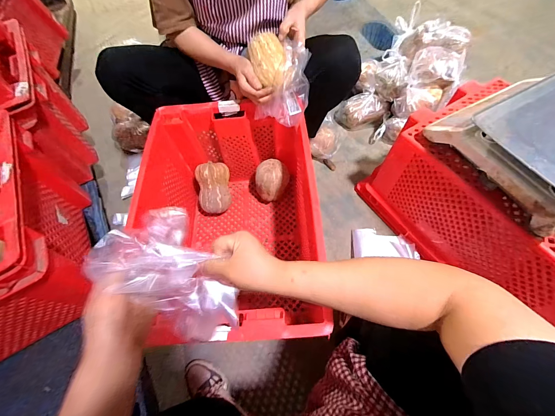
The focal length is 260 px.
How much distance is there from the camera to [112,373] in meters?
0.28

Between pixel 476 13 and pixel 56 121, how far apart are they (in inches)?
84.61

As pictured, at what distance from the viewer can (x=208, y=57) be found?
0.74 meters

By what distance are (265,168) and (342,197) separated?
309mm

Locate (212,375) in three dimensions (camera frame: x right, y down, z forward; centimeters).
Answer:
(-16.4, 42.0, 65.8)

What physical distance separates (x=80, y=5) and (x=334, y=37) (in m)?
1.98

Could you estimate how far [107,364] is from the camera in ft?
0.90

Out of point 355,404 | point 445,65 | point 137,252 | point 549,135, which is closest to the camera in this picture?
point 137,252

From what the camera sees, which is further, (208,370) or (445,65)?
(445,65)

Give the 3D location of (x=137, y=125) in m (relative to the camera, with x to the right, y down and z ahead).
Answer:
(-0.580, -0.344, 1.094)

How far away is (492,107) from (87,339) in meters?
0.76

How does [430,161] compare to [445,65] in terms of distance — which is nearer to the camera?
[430,161]

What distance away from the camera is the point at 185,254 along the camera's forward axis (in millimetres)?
332

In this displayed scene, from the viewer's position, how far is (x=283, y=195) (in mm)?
973

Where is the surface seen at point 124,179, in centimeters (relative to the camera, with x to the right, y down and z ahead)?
(-63.0, -11.6, 108.5)

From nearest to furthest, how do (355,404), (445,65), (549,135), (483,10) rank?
(355,404) → (549,135) → (445,65) → (483,10)

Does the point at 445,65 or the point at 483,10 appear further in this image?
the point at 483,10

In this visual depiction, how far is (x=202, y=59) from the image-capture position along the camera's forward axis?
0.77 meters

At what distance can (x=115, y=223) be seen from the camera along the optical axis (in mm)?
975

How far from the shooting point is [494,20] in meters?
1.49

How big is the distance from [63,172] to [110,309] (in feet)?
2.18

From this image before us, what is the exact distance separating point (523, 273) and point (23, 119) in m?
1.20

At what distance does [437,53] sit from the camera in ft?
2.83
